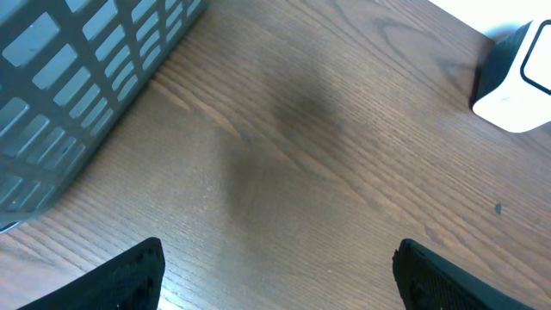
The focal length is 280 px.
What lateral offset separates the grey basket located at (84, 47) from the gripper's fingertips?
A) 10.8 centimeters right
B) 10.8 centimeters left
B
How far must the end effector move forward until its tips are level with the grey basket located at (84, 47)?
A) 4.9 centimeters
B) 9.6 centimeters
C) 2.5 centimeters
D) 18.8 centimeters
B
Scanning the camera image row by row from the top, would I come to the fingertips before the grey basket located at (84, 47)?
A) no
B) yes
A
